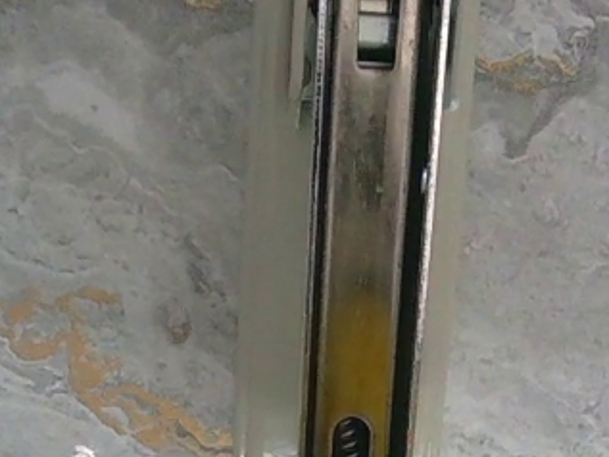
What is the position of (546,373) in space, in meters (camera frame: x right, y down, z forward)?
(0.042, 0.025, 0.129)

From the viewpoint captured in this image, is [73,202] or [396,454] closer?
[396,454]

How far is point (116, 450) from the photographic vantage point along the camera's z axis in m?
0.133

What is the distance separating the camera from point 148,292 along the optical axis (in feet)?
0.420

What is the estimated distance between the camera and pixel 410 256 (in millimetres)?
97

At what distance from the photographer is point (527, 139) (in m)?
0.122

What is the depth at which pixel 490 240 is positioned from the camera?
12.5 cm

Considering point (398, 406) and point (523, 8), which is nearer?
point (398, 406)

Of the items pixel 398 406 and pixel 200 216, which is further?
pixel 200 216

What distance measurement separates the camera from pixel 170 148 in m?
0.124

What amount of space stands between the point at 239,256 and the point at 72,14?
45 millimetres

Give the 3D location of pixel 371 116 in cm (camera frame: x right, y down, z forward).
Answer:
(0.8, -1.4, 9.6)

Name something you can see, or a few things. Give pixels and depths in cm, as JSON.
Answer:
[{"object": "cream stapler", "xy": [365, 231], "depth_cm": 9.7}]

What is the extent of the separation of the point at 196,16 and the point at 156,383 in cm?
6.1

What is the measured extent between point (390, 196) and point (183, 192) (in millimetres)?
42

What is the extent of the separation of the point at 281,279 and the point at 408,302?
0.085 feet

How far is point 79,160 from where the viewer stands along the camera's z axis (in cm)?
12.5

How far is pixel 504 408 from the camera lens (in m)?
0.130
